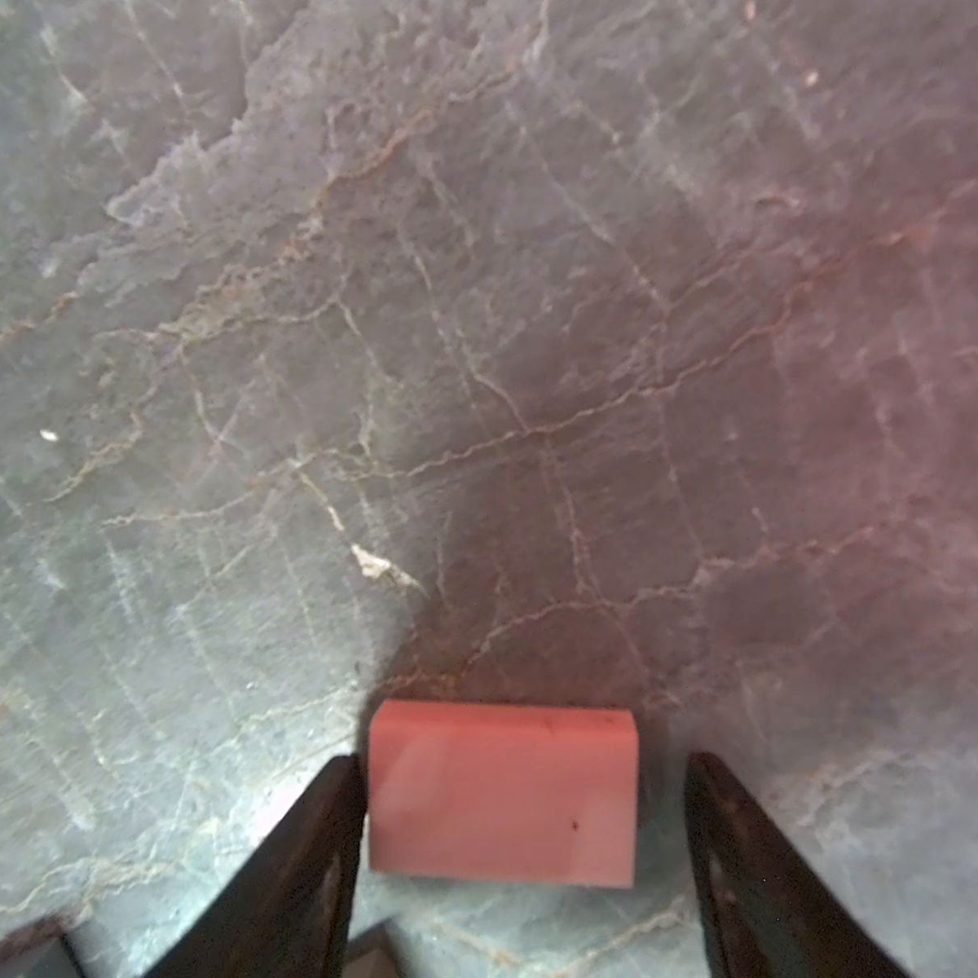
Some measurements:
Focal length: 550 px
Operator: How far left or right, up or down, and forward or back must the fingertips move to reach the pink eraser near (x=501, y=789)? Tell me briefly.
Robot: 0.004 metres to the left, 0.006 metres up and 0.003 metres back, relative to the hand.
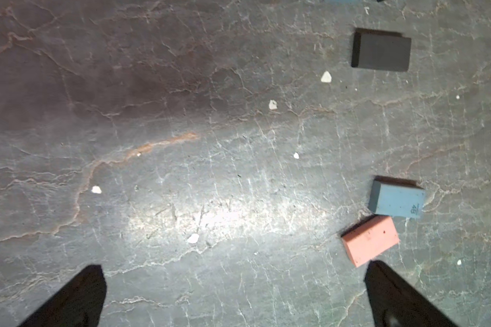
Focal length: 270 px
Operator: How far left or right, up or down, and forward or back must the fingertips move to reach the black eraser near (x=381, y=48)? Tell me briefly.
Robot: 0.115 metres to the right, 0.044 metres up and 0.149 metres forward, relative to the hand.
